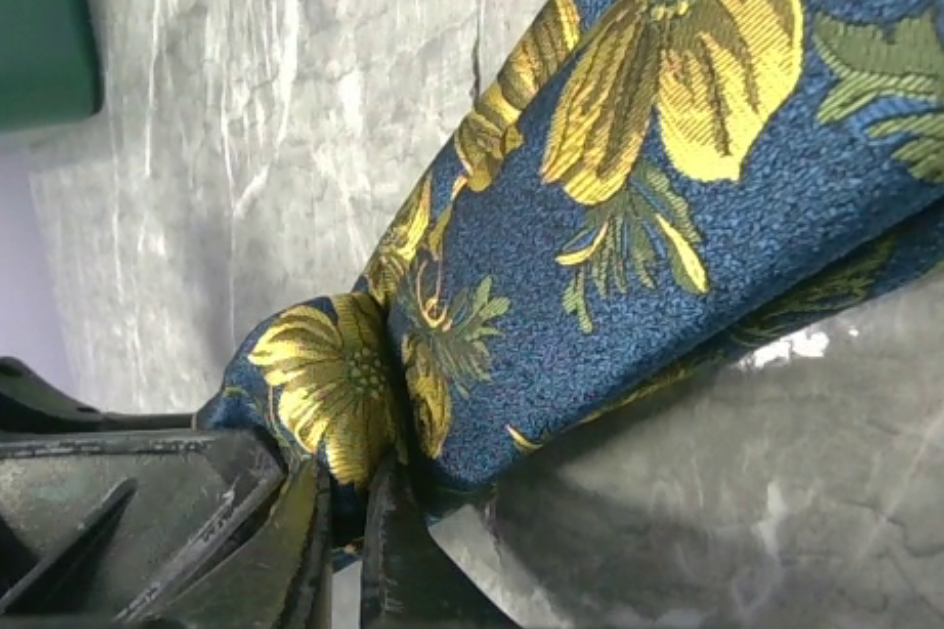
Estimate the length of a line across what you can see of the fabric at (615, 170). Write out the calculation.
True span ≈ 4.6 cm
Edges: (540, 13), (709, 364)
Span in the image = √((709 − 540)² + (364 − 13)²) = 390 px
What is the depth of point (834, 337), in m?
0.081
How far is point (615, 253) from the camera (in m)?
0.083
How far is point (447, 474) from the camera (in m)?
0.127
